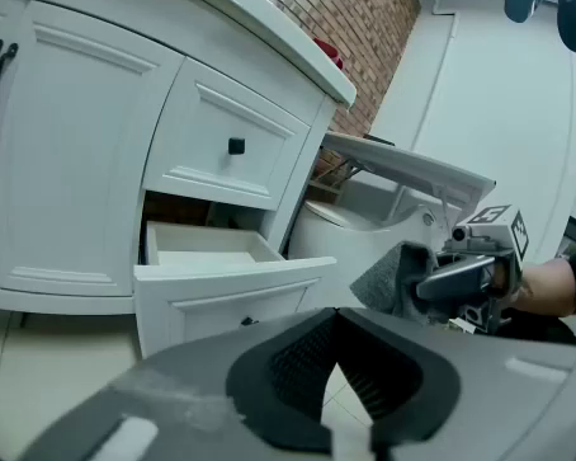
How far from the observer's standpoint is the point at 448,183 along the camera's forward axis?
472 millimetres

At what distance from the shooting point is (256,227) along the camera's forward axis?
539 mm

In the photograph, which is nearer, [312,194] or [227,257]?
[227,257]

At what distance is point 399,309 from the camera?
15.4cm

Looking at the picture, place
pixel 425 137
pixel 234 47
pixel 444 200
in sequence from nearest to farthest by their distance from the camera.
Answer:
pixel 234 47
pixel 444 200
pixel 425 137

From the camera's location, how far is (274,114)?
35.1 centimetres

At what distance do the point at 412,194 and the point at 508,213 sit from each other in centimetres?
94.5

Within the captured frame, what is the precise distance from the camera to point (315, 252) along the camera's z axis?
77.8cm

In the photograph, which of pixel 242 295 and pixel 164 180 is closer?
pixel 242 295

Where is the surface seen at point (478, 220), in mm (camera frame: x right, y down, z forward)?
(253, -7, 179)

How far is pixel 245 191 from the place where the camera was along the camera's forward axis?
16.03 inches

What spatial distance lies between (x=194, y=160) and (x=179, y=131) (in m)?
0.06

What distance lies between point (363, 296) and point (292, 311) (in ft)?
0.65

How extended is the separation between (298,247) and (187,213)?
1.635ft

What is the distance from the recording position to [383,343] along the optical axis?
6.5cm

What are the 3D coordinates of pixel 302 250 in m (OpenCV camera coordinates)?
(0.061, 0.089, 0.829)

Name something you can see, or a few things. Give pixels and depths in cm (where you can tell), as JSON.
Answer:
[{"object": "cloth", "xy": [381, 276], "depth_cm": 15.8}, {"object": "drawer", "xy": [217, 263]}]

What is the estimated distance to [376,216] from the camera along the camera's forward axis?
3.578 ft
